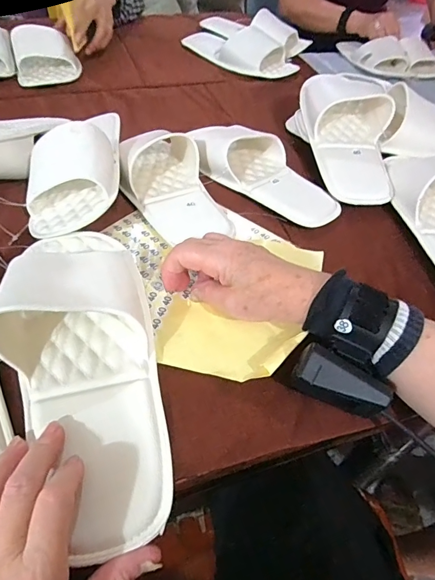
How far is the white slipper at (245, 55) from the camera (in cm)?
74.1
